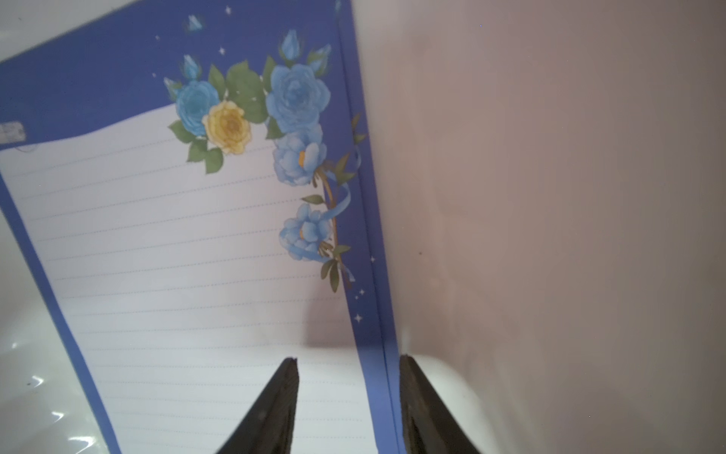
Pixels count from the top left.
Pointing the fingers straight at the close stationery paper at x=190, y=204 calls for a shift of 0.067 meters left and 0.049 meters up.
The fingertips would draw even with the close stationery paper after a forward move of 0.034 meters.
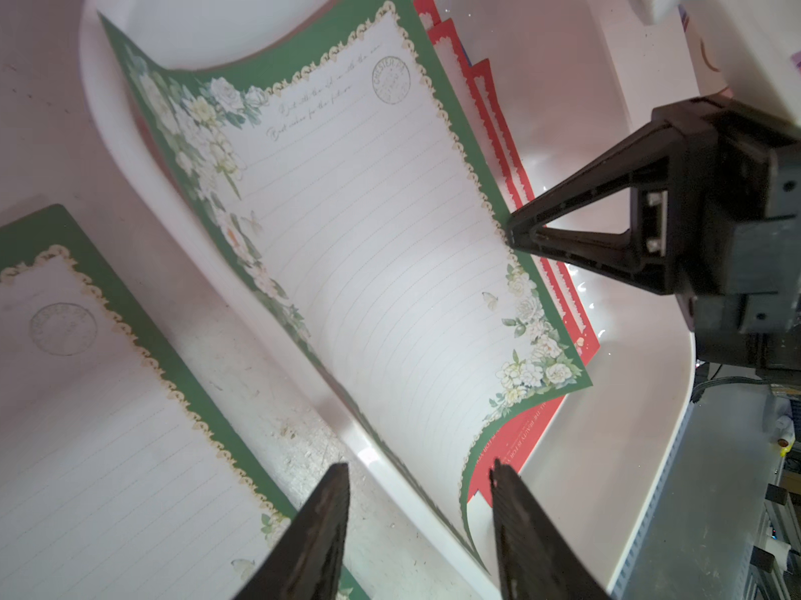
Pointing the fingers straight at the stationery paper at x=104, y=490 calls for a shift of 0.129 meters left and 0.041 meters down.
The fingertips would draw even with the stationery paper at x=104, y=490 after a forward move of 0.026 meters.
